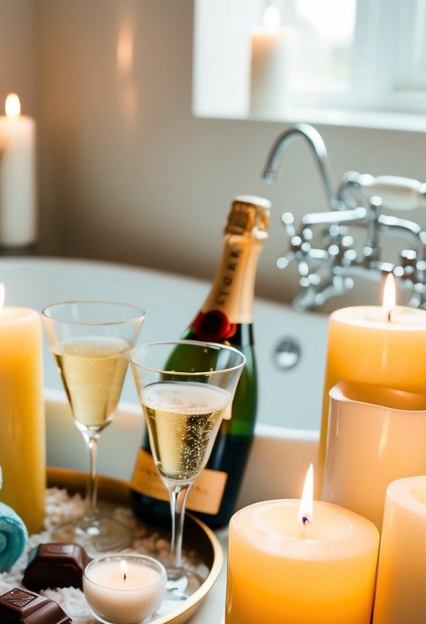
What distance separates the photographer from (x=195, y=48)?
5.99 feet

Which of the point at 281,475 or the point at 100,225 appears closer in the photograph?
the point at 281,475

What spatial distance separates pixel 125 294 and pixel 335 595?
1330 mm

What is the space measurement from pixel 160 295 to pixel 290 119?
1.36ft

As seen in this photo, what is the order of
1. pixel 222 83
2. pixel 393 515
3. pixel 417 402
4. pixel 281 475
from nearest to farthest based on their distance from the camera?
pixel 393 515, pixel 417 402, pixel 281 475, pixel 222 83

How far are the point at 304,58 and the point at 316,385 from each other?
80 centimetres

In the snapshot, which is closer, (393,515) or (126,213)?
(393,515)

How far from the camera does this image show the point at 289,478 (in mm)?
903

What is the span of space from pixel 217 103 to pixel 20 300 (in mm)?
577

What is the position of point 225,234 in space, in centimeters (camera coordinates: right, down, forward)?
(1, -8, 94)

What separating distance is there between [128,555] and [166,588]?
2.0 inches

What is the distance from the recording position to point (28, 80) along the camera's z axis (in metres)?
2.24

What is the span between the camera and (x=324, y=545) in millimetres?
595

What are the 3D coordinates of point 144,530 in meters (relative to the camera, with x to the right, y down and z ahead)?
(-0.07, 0.21, 0.88)

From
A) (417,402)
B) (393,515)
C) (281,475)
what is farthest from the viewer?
(281,475)

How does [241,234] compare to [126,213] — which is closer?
[241,234]

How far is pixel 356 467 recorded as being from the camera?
0.67m

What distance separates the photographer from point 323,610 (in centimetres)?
59

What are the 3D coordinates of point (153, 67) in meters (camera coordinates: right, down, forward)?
(-0.12, -0.50, 1.93)

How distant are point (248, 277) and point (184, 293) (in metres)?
0.86

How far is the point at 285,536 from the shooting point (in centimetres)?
61

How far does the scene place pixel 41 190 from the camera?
229cm

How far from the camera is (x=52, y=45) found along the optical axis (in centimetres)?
219
